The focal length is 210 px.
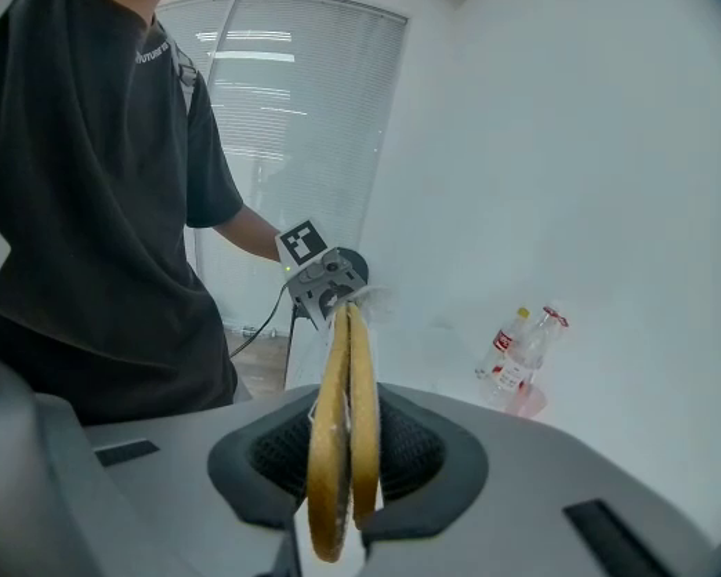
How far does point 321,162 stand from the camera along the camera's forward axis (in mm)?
1128

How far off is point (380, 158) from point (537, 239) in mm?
1031

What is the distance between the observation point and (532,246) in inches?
18.39

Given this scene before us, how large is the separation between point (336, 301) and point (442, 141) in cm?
100.8

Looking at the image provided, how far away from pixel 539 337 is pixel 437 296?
1.516 ft

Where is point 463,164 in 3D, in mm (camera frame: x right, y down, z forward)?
(423, -501, 727)

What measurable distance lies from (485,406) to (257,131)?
5.400ft

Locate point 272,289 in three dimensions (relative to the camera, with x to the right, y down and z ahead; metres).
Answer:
(-0.598, 0.007, 1.356)

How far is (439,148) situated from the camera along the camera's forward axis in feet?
2.844

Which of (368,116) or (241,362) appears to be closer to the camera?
(368,116)

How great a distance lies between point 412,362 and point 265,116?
1469 mm

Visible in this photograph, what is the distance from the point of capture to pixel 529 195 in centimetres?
46.8

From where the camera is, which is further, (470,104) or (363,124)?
(363,124)

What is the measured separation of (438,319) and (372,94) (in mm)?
1326

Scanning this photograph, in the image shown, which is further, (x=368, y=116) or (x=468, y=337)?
(x=368, y=116)

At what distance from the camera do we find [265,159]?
1067mm

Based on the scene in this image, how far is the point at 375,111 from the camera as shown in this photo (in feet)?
3.366

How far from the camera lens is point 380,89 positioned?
0.964m

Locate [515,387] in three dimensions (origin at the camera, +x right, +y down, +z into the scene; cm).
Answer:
(38.3, 24.5, 42.3)

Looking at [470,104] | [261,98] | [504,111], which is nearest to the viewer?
[504,111]

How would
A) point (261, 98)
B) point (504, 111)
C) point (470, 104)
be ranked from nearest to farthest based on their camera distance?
1. point (504, 111)
2. point (470, 104)
3. point (261, 98)

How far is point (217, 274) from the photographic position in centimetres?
123.7

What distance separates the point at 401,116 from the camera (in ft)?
3.423
